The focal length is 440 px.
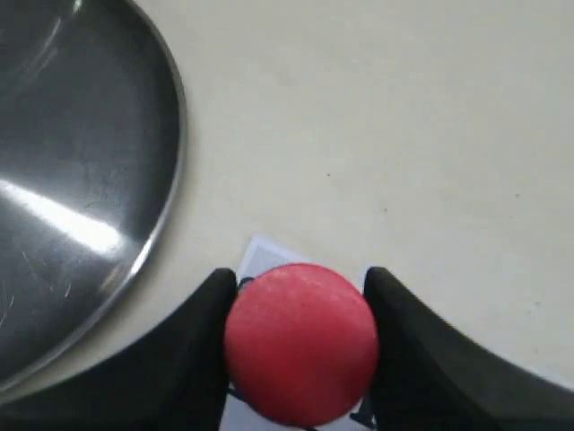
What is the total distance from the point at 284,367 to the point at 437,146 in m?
0.186

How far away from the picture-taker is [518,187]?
0.239m

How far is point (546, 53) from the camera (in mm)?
267

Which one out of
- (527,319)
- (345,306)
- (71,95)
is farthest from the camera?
(71,95)

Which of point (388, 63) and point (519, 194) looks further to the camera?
point (388, 63)

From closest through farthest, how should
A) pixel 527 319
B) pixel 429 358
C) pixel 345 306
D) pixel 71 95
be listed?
pixel 429 358, pixel 345 306, pixel 527 319, pixel 71 95

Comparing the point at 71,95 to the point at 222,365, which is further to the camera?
the point at 71,95

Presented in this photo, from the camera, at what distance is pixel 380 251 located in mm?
225

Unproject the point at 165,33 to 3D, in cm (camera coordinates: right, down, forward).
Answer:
(-7.2, -9.7, 26.6)

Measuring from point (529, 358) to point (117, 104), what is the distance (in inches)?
9.66

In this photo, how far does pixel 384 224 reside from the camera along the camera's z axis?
230mm

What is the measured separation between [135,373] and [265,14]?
24.7 centimetres

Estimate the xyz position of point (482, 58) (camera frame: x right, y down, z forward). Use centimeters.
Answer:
(11.7, -8.2, 26.5)

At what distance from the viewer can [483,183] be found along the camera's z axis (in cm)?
23.9

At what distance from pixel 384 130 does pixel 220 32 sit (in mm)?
114

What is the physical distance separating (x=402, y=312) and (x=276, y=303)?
0.026 metres

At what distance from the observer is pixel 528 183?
240 millimetres

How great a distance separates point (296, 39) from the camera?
26.6cm

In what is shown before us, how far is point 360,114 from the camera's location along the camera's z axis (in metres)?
0.251

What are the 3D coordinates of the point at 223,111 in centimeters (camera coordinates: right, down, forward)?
(-3.5, -4.8, 24.9)

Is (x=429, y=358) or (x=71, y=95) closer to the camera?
(x=429, y=358)

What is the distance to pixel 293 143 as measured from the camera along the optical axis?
244 mm

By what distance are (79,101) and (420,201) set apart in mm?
193
